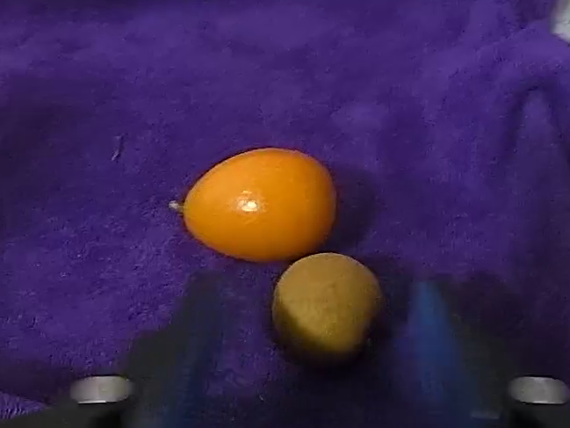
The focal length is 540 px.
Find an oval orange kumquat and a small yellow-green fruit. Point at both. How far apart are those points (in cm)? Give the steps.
Oval orange kumquat: at (262, 204), depth: about 13.8 cm
Small yellow-green fruit: at (328, 305), depth: about 12.3 cm
Gap in the image plane: about 2.8 cm
Depth gap = 13.8 - 12.3 = 1.5 cm
Distance = sqrt(gap in the image plane^2 + depth gap^2) = sqrt(2.8^2 + 1.5^2) = 3.2 cm
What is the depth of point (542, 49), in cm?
15.1
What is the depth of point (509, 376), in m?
0.081
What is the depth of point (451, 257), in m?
0.151
